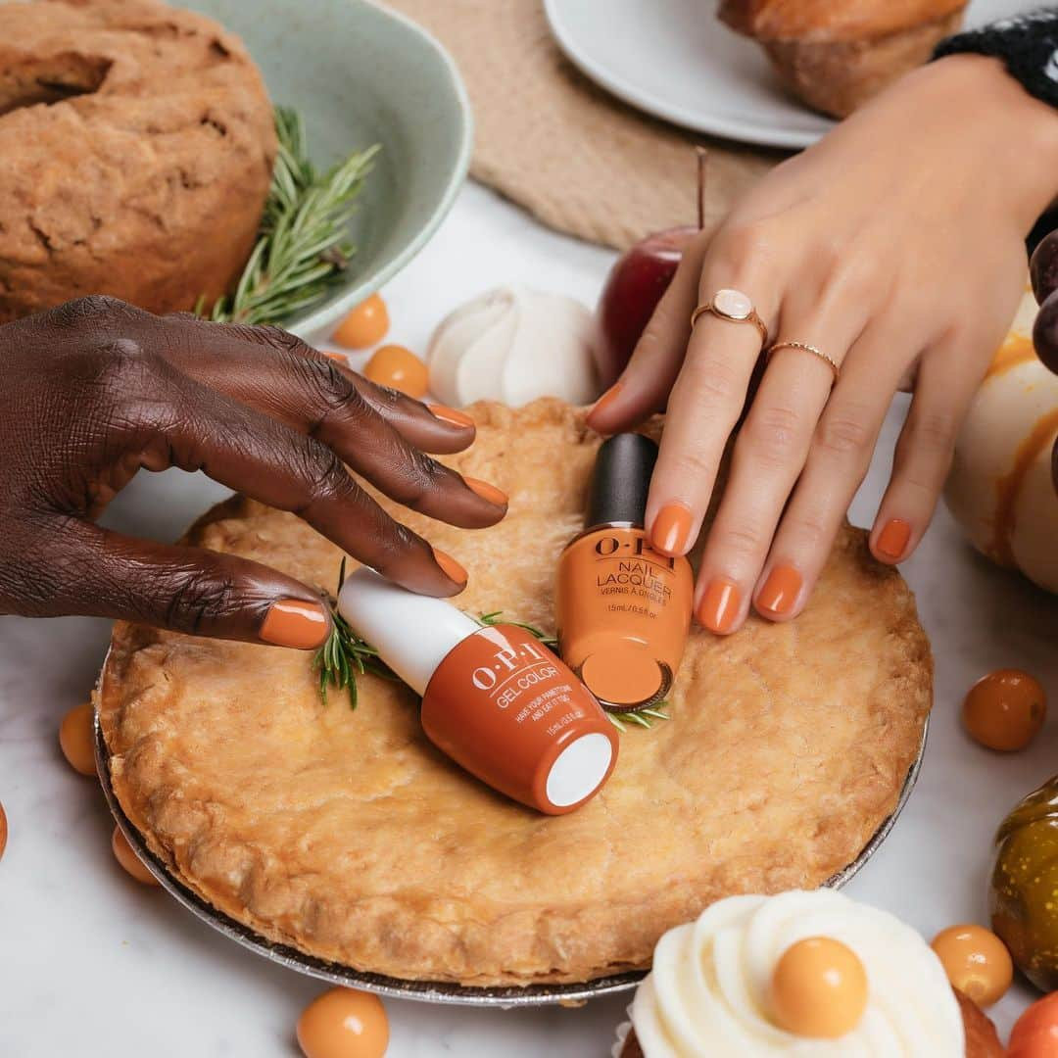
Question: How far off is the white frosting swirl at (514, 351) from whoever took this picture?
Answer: 71.4 centimetres

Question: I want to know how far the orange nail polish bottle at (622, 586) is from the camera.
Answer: 55.4 centimetres

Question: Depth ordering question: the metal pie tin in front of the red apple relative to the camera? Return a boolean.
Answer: true

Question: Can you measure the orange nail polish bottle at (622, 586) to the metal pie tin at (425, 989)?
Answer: 12.4 centimetres

